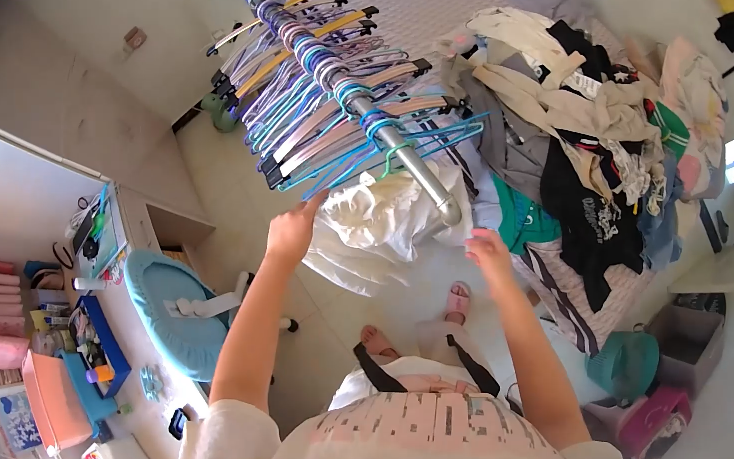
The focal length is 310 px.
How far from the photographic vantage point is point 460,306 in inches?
48.60

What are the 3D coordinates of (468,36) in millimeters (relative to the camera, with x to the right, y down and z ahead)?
(306, -620, 799)

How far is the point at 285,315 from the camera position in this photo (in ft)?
4.040

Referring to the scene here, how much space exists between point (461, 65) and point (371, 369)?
0.828m

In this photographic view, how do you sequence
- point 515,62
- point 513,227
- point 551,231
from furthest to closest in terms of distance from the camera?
point 513,227, point 551,231, point 515,62

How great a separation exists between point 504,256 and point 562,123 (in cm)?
50.1

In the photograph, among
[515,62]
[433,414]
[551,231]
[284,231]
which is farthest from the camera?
[551,231]

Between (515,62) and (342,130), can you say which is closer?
(342,130)

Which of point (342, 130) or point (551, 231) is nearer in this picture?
point (342, 130)

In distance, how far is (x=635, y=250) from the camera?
2.370 feet

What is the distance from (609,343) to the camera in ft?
3.068

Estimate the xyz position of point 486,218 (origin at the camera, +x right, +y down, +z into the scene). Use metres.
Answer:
(0.387, -0.039, 0.950)

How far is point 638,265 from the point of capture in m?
0.722

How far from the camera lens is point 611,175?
25.98 inches

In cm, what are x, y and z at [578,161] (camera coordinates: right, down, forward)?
(57.1, -19.7, 68.0)

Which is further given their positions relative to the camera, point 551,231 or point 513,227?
point 513,227

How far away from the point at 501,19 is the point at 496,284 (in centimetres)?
81.1

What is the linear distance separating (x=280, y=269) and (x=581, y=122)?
77.0cm

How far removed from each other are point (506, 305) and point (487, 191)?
1.871 feet

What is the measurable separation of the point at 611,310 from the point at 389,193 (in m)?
0.771

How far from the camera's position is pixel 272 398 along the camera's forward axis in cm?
128.9

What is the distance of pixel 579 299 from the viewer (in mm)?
773

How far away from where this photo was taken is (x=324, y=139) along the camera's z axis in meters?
0.528
